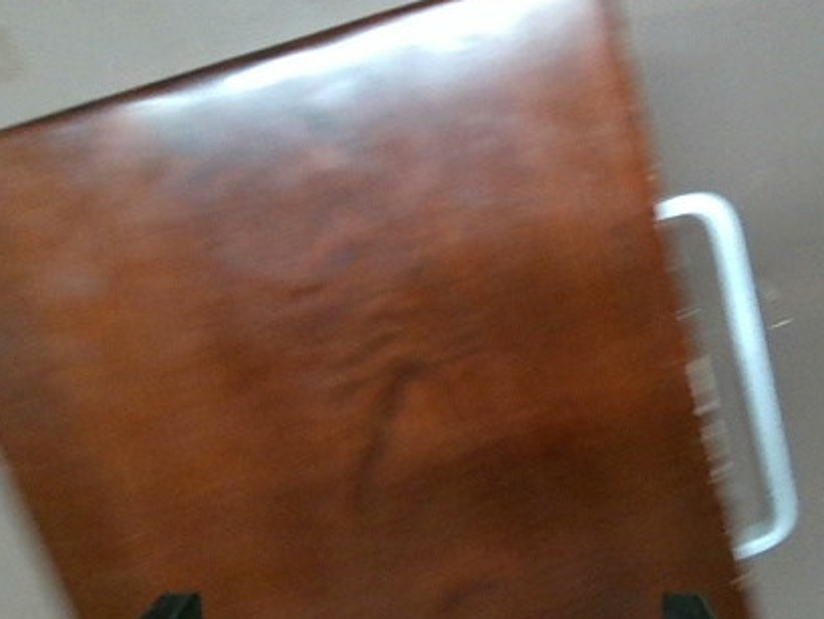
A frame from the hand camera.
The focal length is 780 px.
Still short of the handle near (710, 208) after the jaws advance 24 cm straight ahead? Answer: yes
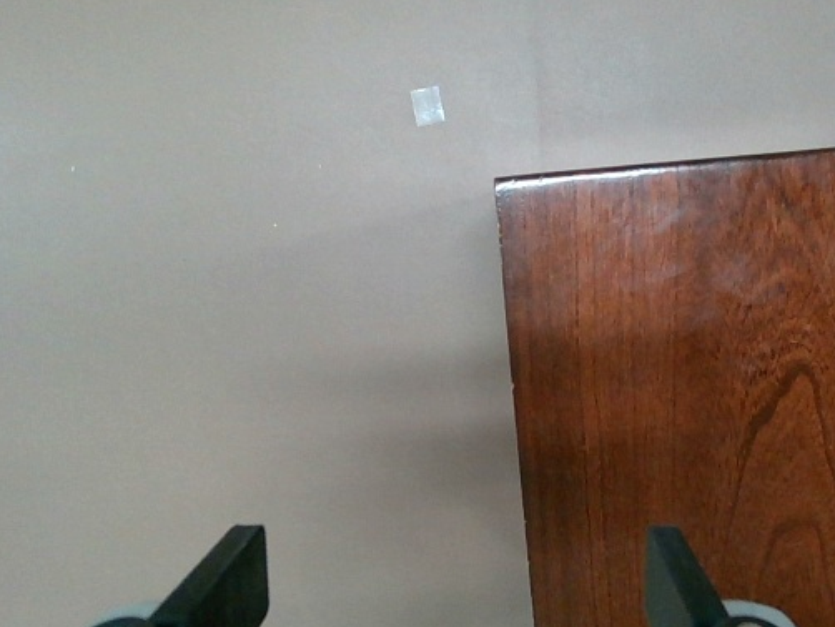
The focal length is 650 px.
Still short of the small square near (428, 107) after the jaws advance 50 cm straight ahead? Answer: no
